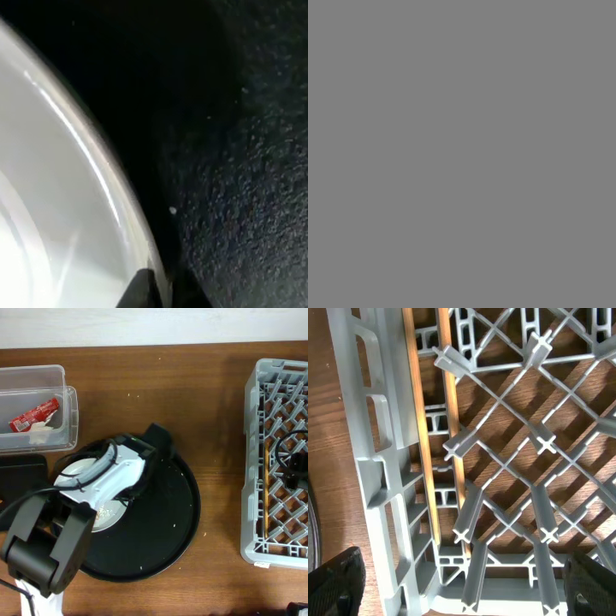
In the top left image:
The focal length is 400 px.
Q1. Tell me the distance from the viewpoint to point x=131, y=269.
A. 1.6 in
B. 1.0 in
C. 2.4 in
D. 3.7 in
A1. D.

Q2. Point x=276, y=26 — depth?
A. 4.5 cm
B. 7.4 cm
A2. B.

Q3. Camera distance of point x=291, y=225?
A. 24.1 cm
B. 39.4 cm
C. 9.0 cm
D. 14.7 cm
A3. C.

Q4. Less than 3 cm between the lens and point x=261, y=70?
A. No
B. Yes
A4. A.

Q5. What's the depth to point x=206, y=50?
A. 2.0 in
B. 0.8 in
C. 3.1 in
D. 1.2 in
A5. C.

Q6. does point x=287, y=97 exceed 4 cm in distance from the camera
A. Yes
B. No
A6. A.

